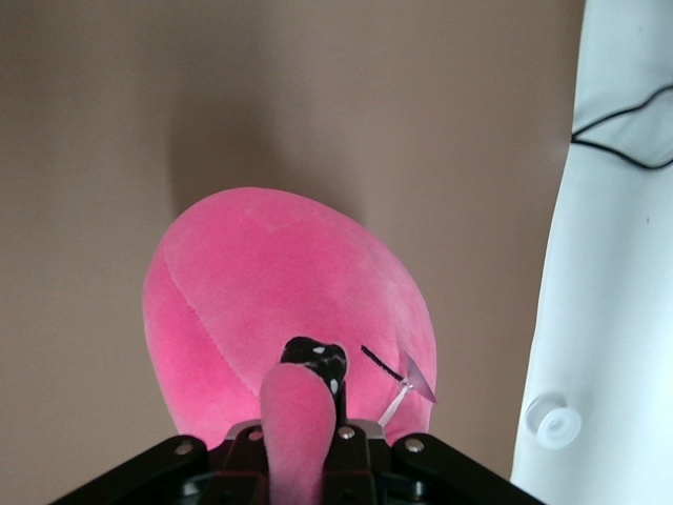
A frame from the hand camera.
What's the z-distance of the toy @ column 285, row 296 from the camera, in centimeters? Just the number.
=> 18.5
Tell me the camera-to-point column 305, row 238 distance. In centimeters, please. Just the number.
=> 20.5
